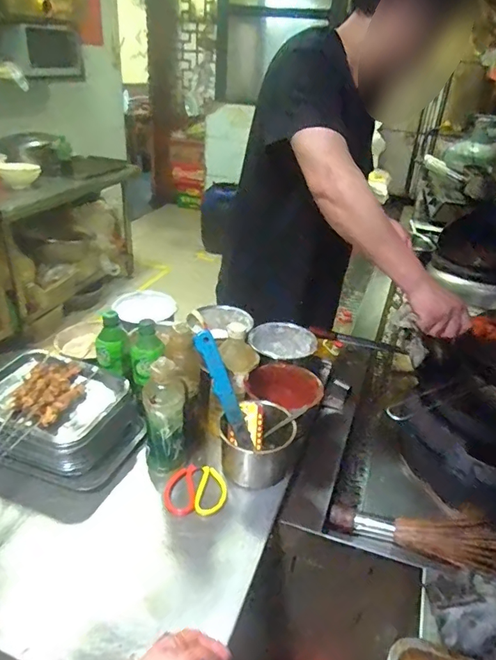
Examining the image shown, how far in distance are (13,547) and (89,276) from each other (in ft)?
7.088

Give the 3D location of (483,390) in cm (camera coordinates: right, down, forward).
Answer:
(42.1, 10.9, 82.7)

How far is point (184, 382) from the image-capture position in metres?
0.780

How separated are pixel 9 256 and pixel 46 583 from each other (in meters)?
1.690

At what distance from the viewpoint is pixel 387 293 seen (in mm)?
1425

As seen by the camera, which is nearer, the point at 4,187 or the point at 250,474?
the point at 250,474

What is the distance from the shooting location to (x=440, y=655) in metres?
0.548

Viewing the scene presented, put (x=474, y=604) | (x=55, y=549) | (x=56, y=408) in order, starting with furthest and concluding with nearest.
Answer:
(x=56, y=408), (x=55, y=549), (x=474, y=604)

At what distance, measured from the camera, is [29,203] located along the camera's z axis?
7.199 feet

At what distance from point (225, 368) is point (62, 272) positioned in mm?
1951

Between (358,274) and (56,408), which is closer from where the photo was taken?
(56,408)

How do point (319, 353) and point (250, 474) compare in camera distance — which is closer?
point (250, 474)

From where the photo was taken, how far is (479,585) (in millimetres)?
595

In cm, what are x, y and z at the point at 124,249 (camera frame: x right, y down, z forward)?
(-73.3, -47.6, 274.3)

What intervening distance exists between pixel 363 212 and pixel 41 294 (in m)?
1.918

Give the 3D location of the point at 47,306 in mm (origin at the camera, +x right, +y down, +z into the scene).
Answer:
(-1034, -120, 2388)

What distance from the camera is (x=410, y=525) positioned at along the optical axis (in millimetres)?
751

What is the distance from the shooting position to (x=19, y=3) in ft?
6.855

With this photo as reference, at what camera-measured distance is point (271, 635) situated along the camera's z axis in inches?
35.31

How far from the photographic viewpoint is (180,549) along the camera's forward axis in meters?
0.705

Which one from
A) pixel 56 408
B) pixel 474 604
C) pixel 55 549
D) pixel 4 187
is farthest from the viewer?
pixel 4 187

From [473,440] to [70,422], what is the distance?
0.701 m

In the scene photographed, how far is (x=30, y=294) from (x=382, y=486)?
77.62 inches
